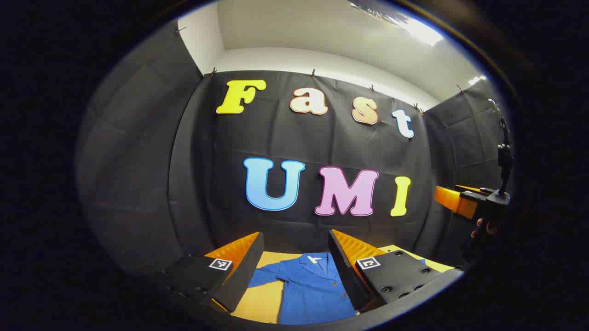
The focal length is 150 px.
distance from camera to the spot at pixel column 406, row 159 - 81.4 cm.
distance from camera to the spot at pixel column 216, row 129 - 76.1 cm.
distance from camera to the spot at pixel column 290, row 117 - 78.7 cm.
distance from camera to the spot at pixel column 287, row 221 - 77.1 cm.
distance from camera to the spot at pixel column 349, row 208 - 78.8 cm.
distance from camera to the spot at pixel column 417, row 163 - 82.2 cm.
